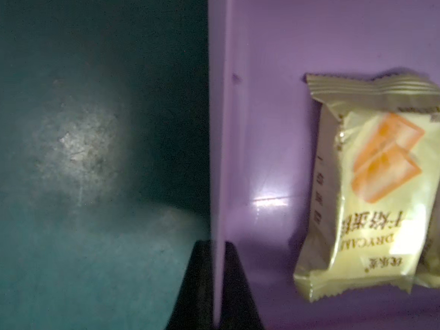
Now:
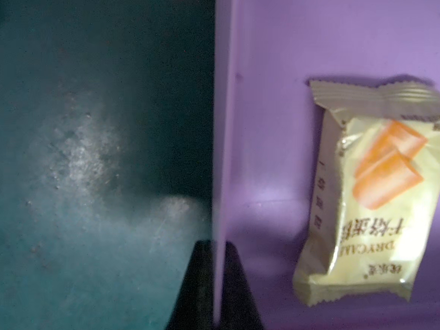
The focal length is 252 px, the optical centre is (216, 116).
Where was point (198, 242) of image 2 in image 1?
on the gripper
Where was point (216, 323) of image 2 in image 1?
on the gripper
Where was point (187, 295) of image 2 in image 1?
on the gripper
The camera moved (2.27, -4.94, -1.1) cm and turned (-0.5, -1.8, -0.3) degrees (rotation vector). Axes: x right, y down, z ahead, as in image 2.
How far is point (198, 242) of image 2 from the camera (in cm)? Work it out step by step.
Match in image 1: it moves with the camera, so can't triangulate
Depth by eye ≈ 9.3 cm
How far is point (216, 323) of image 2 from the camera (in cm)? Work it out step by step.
Match in image 1: it moves with the camera, so can't triangulate
Depth by eye ≈ 6.4 cm
